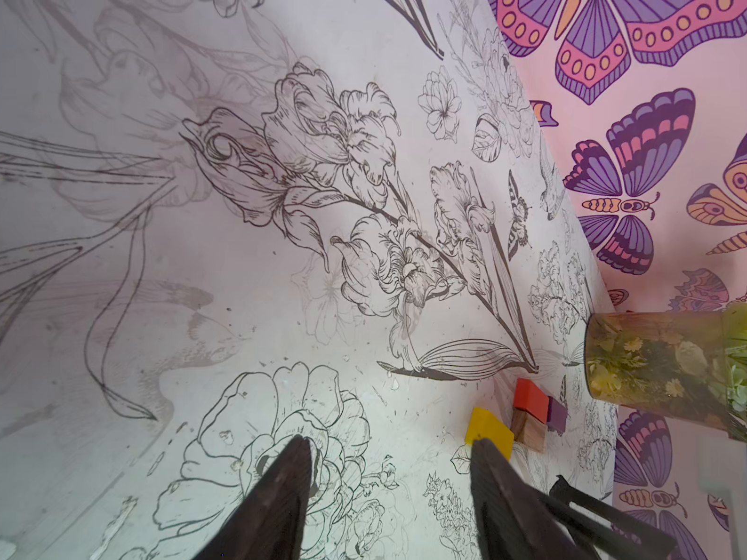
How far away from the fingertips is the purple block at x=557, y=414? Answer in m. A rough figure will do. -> About 0.38 m straight-line.
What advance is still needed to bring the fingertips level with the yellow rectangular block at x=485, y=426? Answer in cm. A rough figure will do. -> 14 cm.
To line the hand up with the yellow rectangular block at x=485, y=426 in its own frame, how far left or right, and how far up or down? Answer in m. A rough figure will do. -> The gripper should go 0.08 m to the right and 0.16 m down.
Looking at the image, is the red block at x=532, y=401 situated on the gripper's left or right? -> Right, no doubt.
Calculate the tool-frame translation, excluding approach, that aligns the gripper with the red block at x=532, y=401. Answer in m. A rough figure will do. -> Aligning the claw with the red block at x=532, y=401 in the end effector's frame takes 0.15 m to the right and 0.18 m down.
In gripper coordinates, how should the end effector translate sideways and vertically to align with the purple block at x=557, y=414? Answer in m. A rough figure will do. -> The in-plane displacement from the gripper axis to the purple block at x=557, y=414 amounts to 0.21 m to the right and 0.24 m down.
